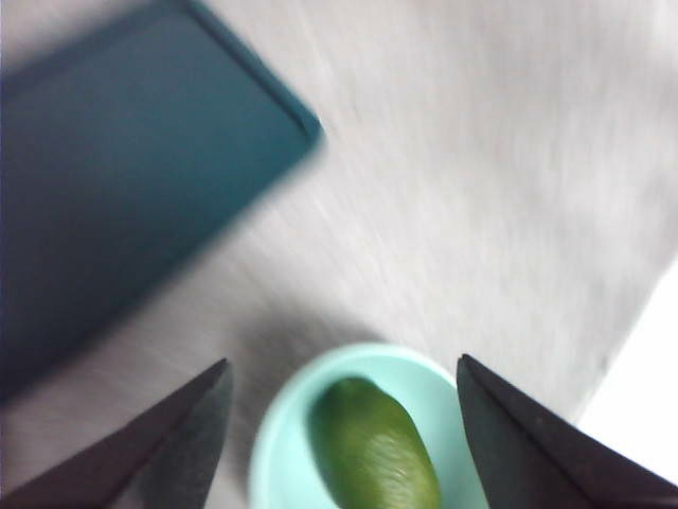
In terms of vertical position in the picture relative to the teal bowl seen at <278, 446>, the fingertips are further up.
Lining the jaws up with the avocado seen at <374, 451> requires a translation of 12mm right and 96mm down.
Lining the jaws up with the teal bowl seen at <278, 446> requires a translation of 38mm left and 114mm down.
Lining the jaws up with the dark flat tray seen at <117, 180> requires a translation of 136mm left and 12mm up.
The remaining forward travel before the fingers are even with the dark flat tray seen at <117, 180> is 176mm.
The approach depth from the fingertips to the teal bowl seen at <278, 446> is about 99mm.
